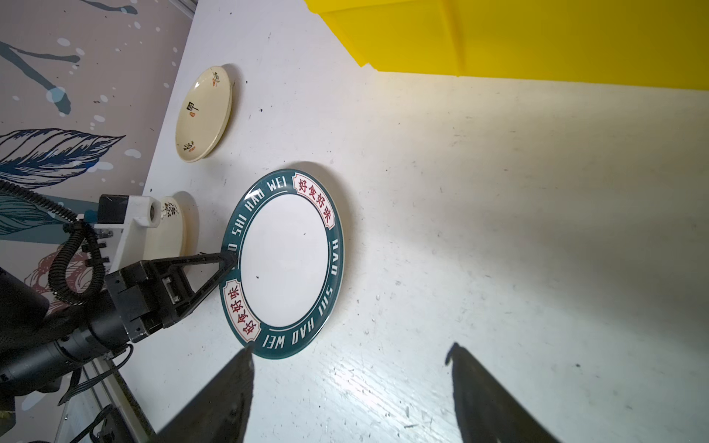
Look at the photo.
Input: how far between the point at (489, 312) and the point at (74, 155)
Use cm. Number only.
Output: 71.8
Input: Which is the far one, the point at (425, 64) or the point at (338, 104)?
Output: point at (338, 104)
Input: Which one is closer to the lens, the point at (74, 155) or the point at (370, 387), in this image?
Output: point at (370, 387)
